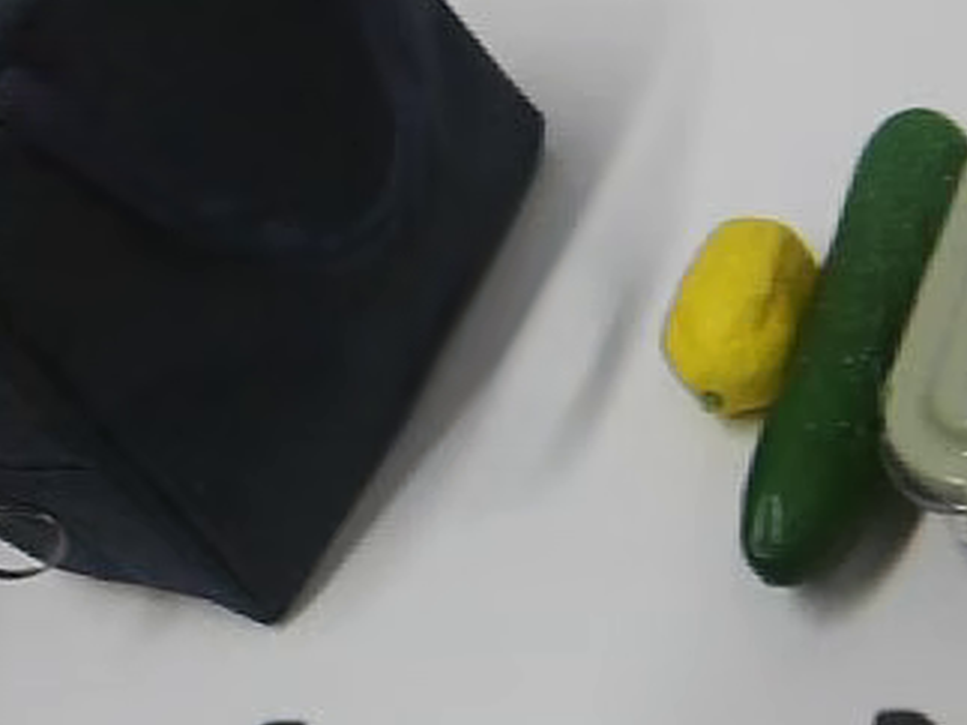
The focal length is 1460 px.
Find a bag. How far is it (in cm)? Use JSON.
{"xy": [112, 166], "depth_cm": 39.0}
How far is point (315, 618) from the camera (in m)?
0.48
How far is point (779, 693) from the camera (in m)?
0.40
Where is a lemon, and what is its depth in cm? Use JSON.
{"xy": [749, 277], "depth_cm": 43.9}
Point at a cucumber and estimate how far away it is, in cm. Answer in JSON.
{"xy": [815, 480], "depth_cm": 39.5}
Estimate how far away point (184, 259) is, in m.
0.41
